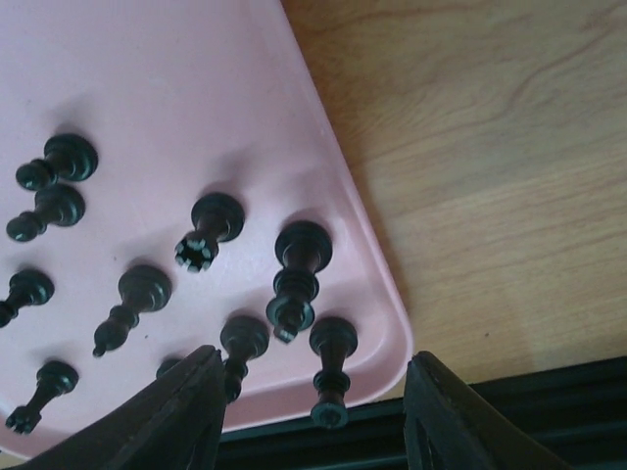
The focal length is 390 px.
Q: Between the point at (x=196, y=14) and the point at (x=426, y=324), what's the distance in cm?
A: 13.0 centimetres
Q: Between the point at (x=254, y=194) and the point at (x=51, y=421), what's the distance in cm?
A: 17.8 centimetres
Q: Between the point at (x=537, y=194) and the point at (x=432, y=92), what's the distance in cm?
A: 4.8 centimetres
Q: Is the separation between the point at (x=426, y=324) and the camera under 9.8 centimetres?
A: No
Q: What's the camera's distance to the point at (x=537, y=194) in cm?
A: 12.1 centimetres
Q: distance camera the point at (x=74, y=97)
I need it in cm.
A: 11.6 centimetres
